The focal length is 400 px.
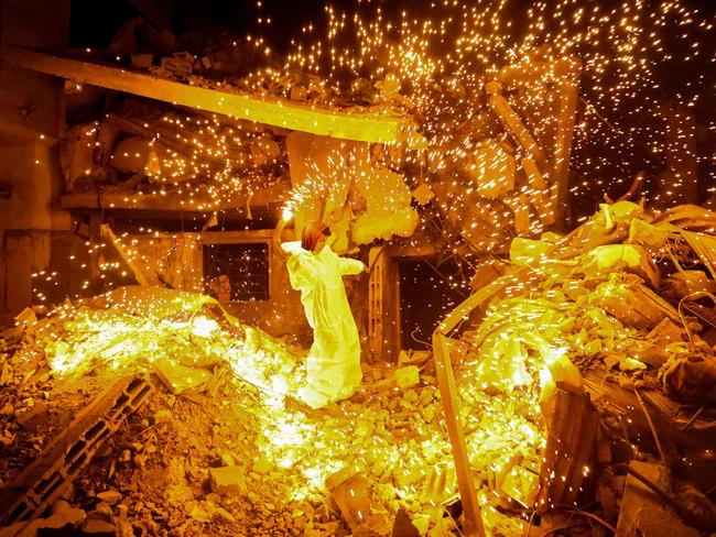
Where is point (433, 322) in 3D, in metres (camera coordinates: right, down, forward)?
(1.74, 1.26, 9.27)

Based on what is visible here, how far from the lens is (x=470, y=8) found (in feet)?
25.3

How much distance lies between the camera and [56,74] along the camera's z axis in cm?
680

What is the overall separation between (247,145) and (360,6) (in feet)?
14.6

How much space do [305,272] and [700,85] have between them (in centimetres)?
751

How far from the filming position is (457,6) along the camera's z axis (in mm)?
7812

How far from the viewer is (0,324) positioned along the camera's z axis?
7.59 metres

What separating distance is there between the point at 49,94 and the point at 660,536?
1070 cm

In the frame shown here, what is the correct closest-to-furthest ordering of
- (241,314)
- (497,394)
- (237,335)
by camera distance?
(497,394), (237,335), (241,314)

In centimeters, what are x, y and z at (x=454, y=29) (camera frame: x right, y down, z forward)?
(186, -463, 778)

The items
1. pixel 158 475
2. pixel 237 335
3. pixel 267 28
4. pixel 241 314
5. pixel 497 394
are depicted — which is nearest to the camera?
pixel 158 475

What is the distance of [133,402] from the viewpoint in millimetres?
4375

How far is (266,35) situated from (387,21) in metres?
3.62

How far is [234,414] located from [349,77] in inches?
262

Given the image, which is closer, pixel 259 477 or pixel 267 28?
pixel 259 477

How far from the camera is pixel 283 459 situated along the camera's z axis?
4.63 metres

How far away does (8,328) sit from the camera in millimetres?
5945

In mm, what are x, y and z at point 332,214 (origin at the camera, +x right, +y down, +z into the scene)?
(-442, -932, 6883)

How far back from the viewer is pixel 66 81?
24.5 feet

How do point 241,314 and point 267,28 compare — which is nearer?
point 241,314

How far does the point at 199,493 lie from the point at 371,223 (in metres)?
4.40

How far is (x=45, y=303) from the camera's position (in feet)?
26.8
